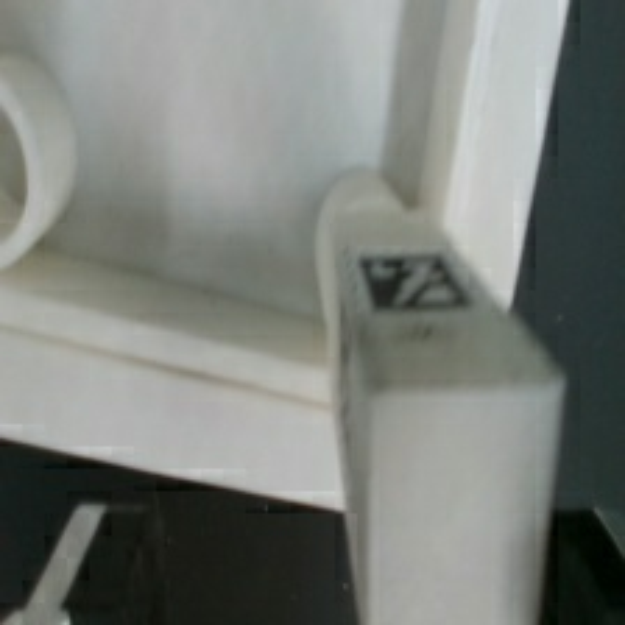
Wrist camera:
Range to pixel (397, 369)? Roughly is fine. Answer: 70 millimetres
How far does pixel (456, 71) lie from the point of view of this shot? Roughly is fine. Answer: 133 millimetres
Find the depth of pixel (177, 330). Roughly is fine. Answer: 138 millimetres
